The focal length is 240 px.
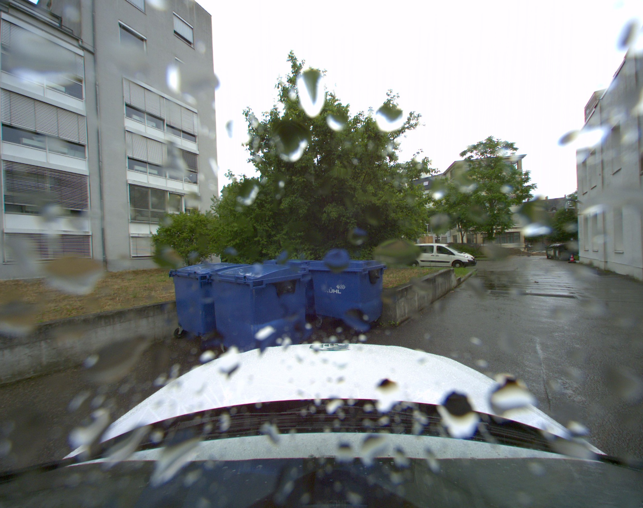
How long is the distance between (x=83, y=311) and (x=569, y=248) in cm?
2906

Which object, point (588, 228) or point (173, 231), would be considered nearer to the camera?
point (173, 231)

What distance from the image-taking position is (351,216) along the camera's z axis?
794cm

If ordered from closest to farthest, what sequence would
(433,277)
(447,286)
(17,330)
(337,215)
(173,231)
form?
(17,330) < (433,277) < (337,215) < (447,286) < (173,231)

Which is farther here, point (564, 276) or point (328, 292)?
point (564, 276)

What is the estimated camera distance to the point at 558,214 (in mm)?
55560

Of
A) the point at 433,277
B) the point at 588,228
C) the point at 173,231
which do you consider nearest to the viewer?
the point at 433,277

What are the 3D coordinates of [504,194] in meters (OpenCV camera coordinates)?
(20.01, -6.48, 26.98)

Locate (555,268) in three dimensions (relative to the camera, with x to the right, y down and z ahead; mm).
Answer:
(13885, 929, 14568)

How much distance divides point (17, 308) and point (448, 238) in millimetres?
68025

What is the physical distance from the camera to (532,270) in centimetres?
1386

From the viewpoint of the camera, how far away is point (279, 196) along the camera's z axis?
8.70 metres

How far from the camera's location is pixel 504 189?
2743cm

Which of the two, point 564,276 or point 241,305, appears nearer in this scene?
point 241,305

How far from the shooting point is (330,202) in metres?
9.04

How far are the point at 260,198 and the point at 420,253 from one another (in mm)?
13535

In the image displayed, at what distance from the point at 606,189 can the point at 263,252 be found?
1706 centimetres

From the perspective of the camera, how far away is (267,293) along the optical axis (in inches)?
121

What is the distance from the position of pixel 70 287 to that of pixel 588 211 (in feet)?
83.5

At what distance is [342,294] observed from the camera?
14.3 feet

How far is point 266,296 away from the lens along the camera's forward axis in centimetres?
304

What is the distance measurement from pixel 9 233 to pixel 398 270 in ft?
54.1

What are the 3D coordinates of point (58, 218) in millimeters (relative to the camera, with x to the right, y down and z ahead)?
(-13090, -1661, 11761)
